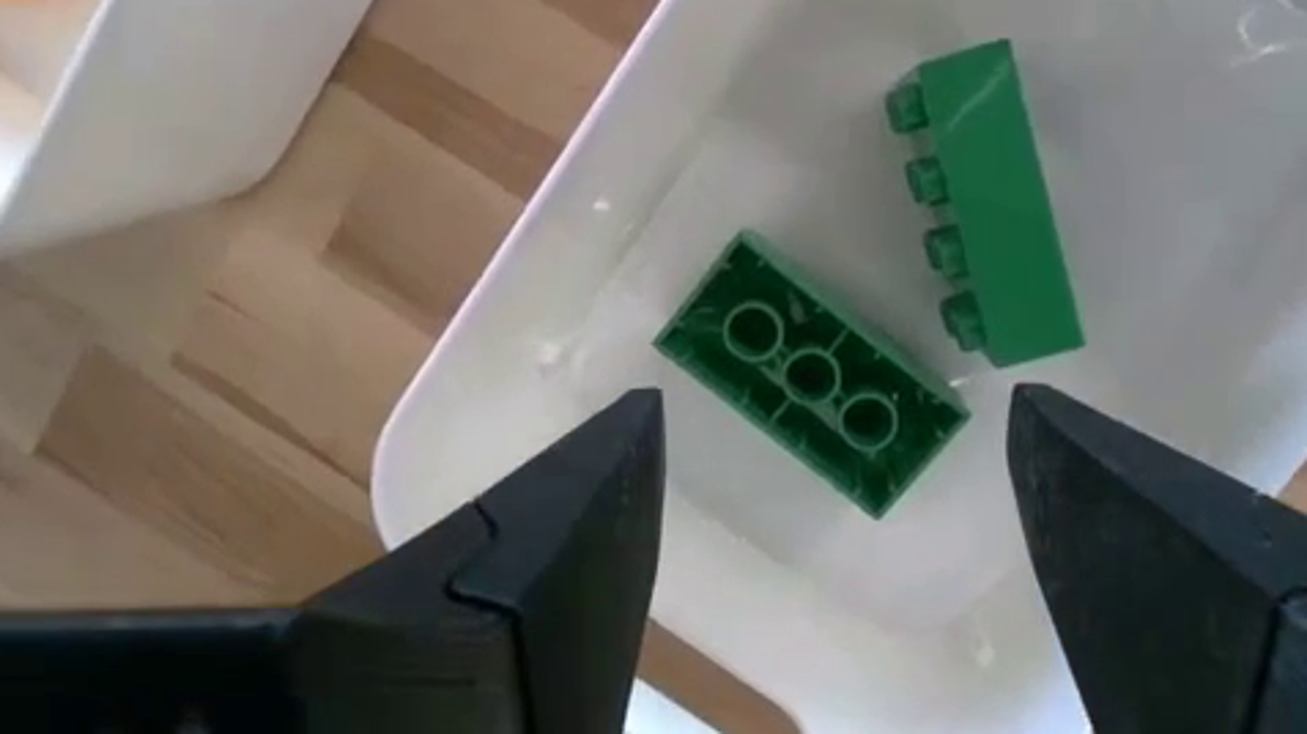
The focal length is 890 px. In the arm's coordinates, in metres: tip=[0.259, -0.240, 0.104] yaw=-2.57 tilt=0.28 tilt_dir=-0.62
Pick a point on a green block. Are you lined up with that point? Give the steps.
Green block: pixel (954, 105)
Going straight down, the gripper lands at: (854, 313)
Gap right in the image ≈ 0.021 m
Gap up in the image ≈ 0.045 m
Image right, in the arm's axes = (cos(yaw), sin(yaw)) = (cos(-2.57), sin(-2.57)) = (-0.841, -0.541)
Image up, in the arm's axes = (-sin(yaw), cos(yaw)) = (0.541, -0.841)
Move = gap right × image right + gap up × image up = 0.021 × (-0.841, -0.541) + 0.045 × (0.541, -0.841) = (0.007, -0.049) m
Target = tip + move = (0.259, -0.240) + (0.007, -0.049) = (0.266, -0.289) m
Length of the move = √(0.007² + (-0.049)²) = 0.049 m
Lined up (within 0.02 m)? 0.049 ≥ 0.02, so no
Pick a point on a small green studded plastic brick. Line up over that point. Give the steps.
Small green studded plastic brick: pixel (765, 340)
Going straight down, the gripper lands at: (854, 313)
Gap right in the image ≈ -0.020 m
Gap up in the image ≈ -0.007 m
Image right, in the arm's axes = (cos(yaw), sin(yaw)) = (cos(-2.57), sin(-2.57)) = (-0.841, -0.541)
Image up, in the arm's axes = (-sin(yaw), cos(yaw)) = (0.541, -0.841)
Move = gap right × image right + gap up × image up = -0.020 × (-0.841, -0.541) + (-0.007) × (0.541, -0.841) = (0.013, 0.017) m
Target = tip + move = (0.259, -0.240) + (0.013, 0.017) = (0.272, -0.223) m
Length of the move = √(0.013² + 0.017²) = 0.021 m
Lined up already (within 0.02 m)? 0.021 ≥ 0.02, so no
